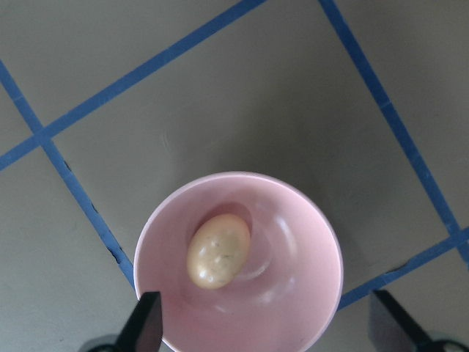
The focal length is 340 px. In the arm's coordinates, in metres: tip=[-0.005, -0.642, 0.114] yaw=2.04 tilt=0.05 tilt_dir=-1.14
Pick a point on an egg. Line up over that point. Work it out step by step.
Egg: pixel (218, 251)
Spot straight below the gripper: (258, 237)
Error right in the picture ~ -0.030 m
Error up in the picture ~ -0.004 m
Picture right, in the arm's axes = (cos(yaw), sin(yaw)) = (cos(2.04), sin(2.04)) = (-0.452, 0.892)
Picture up, in the arm's axes = (-sin(yaw), cos(yaw)) = (-0.892, -0.452)
Move = error right * picture right + error up * picture up = -0.030 * (-0.452, 0.892) + (-0.004) * (-0.892, -0.452) = (0.017, -0.025) m
Goal = tip + move = (-0.005, -0.642) + (0.017, -0.025) = (0.012, -0.667) m
Length of the move = sqrt(0.017**2 + (-0.025)**2) = 0.030 m
Lined up before the move (within 0.02 m)? 0.030 >= 0.02, so no
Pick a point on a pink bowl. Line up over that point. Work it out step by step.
Pink bowl: pixel (300, 219)
Spot straight below the gripper: (258, 237)
Error right in the picture ~ 0.029 m
Error up in the picture ~ 0.019 m
Picture right, in the arm's axes = (cos(yaw), sin(yaw)) = (cos(2.04), sin(2.04)) = (-0.452, 0.892)
Picture up, in the arm's axes = (-sin(yaw), cos(yaw)) = (-0.892, -0.452)
Move = error right * picture right + error up * picture up = 0.029 * (-0.452, 0.892) + 0.019 * (-0.892, -0.452) = (-0.030, 0.017) m
Goal = tip + move = (-0.005, -0.642) + (-0.030, 0.017) = (-0.035, -0.625) m
Length of the move = sqrt((-0.030)**2 + 0.017**2) = 0.034 m
Lined up before the move (within 0.02 m)? 0.034 >= 0.02, so no
